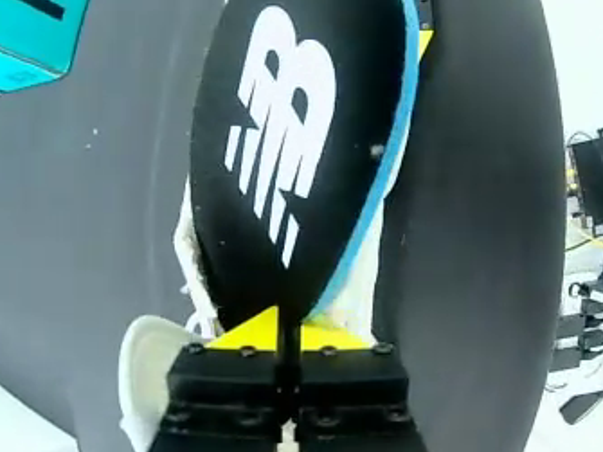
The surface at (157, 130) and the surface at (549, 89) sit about 277 mm from each other.
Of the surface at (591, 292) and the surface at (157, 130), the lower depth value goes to the surface at (157, 130).
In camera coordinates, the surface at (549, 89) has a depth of 189 mm.
